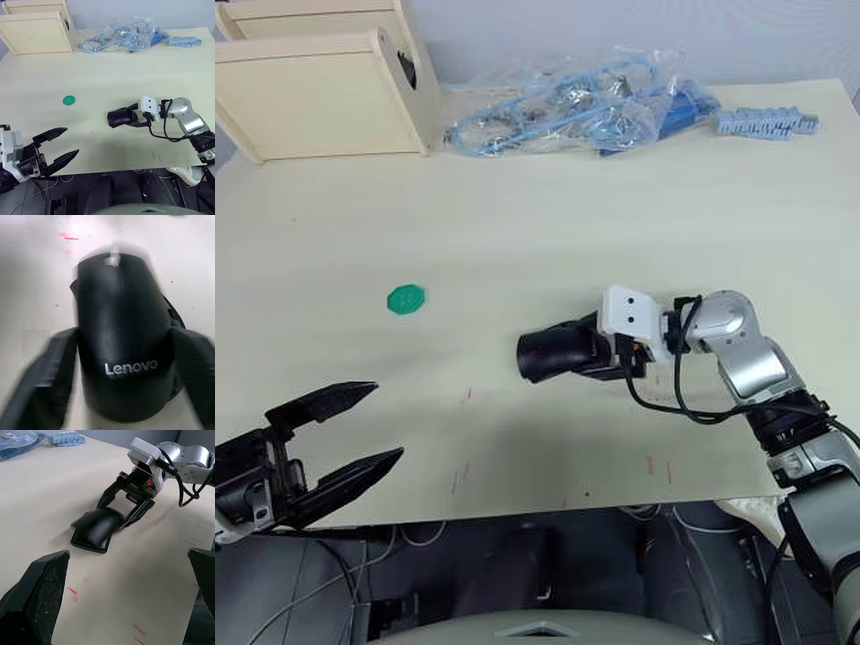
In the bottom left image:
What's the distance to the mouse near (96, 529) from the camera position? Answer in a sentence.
From the lens, the mouse near (96, 529) is about 0.277 m away.

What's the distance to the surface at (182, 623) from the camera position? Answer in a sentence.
From the lens, the surface at (182, 623) is about 0.202 m away.

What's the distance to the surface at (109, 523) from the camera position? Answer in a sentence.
From the lens, the surface at (109, 523) is about 0.293 m away.

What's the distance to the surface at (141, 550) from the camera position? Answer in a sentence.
From the lens, the surface at (141, 550) is about 0.294 m away.

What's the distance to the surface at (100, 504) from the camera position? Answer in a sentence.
From the lens, the surface at (100, 504) is about 0.340 m away.

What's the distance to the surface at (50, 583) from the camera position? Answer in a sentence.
From the lens, the surface at (50, 583) is about 0.075 m away.

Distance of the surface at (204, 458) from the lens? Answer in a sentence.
The range from the camera to the surface at (204, 458) is 0.315 m.

